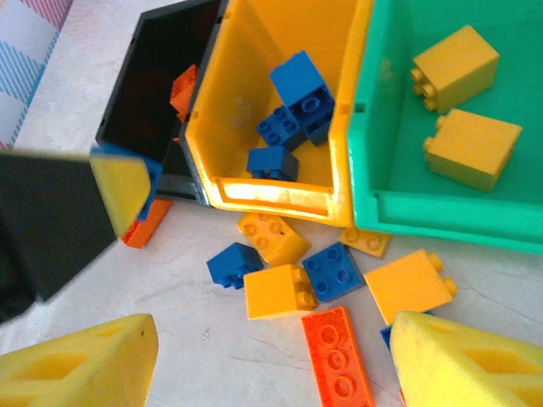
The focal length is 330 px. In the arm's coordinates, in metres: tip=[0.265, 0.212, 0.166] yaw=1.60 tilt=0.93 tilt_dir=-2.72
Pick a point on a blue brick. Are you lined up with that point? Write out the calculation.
Blue brick: pixel (333, 270)
Going straight down, the gripper lands at: (379, 332)
Offset right in the image ≈ -0.022 m
Offset up in the image ≈ 0.040 m
Image right, in the arm's axes = (cos(yaw), sin(yaw)) = (cos(1.60), sin(1.60)) = (-0.029, 1.000)
Image up, in the arm's axes = (-sin(yaw), cos(yaw)) = (-1.000, -0.029)
Move = offset right × image right + offset up × image up = -0.022 × (-0.029, 1.000) + 0.040 × (-1.000, -0.029) = (-0.039, -0.023) m
New position = tip + move = (0.265, 0.212) + (-0.039, -0.023) = (0.226, 0.189) m
Distance to move = √((-0.039)² + (-0.023)²) = 0.045 m
Lined up (within 0.02 m)? 0.045 ≥ 0.02, so no
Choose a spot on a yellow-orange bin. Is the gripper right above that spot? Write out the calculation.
Yellow-orange bin: pixel (263, 31)
Going straight down, the gripper lands at: (379, 332)
Offset right in the image ≈ -0.058 m
Offset up in the image ≈ 0.250 m
Image right, in the arm's axes = (cos(yaw), sin(yaw)) = (cos(1.60), sin(1.60)) = (-0.029, 1.000)
Image up, in the arm's axes = (-sin(yaw), cos(yaw)) = (-1.000, -0.029)
Move = offset right × image right + offset up × image up = -0.058 × (-0.029, 1.000) + 0.250 × (-1.000, -0.029) = (-0.248, -0.065) m
New position = tip + move = (0.265, 0.212) + (-0.248, -0.065) = (0.017, 0.147) m
Distance to move = √((-0.248)² + (-0.065)²) = 0.256 m
Lined up (within 0.02 m)? 0.256 ≥ 0.02, so no
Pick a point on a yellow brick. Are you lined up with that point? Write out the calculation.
Yellow brick: pixel (455, 69)
Going straight down, the gripper lands at: (379, 332)
Offset right in the image ≈ 0.076 m
Offset up in the image ≈ 0.154 m
Image right, in the arm's axes = (cos(yaw), sin(yaw)) = (cos(1.60), sin(1.60)) = (-0.029, 1.000)
Image up, in the arm's axes = (-sin(yaw), cos(yaw)) = (-1.000, -0.029)
Move = offset right × image right + offset up × image up = 0.076 × (-0.029, 1.000) + 0.154 × (-1.000, -0.029) = (-0.156, 0.072) m
New position = tip + move = (0.265, 0.212) + (-0.156, 0.072) = (0.109, 0.284) m
Distance to move = √((-0.156)² + 0.072²) = 0.172 m
Lined up (within 0.02 m)? 0.172 ≥ 0.02, so no
